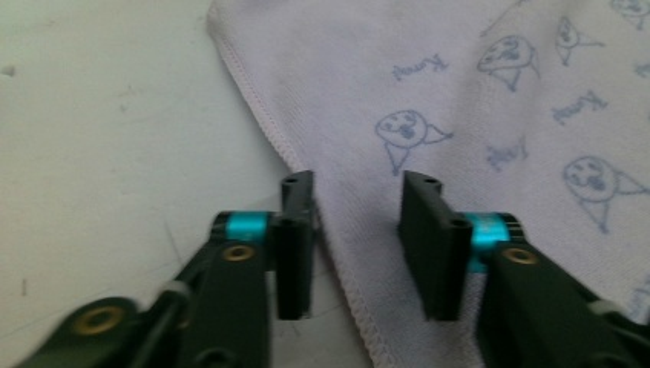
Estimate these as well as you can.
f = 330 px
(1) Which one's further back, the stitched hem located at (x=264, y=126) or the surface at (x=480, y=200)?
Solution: stitched hem located at (x=264, y=126)
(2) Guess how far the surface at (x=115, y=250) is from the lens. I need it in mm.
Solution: 103
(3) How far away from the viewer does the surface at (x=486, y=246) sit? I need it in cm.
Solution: 7.3
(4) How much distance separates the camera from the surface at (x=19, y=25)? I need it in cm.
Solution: 15.6
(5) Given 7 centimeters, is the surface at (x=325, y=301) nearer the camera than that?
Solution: no
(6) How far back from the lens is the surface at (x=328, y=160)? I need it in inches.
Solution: 4.1
